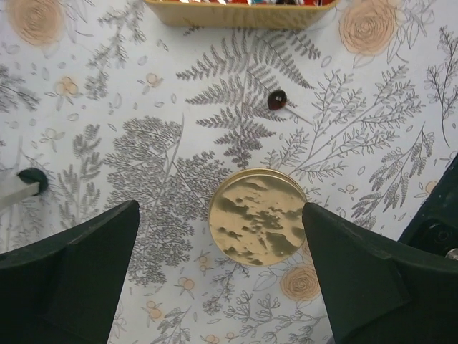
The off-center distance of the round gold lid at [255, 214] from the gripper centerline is 2.7 cm to the right.
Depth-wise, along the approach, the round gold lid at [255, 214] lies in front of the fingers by 3.8 cm.
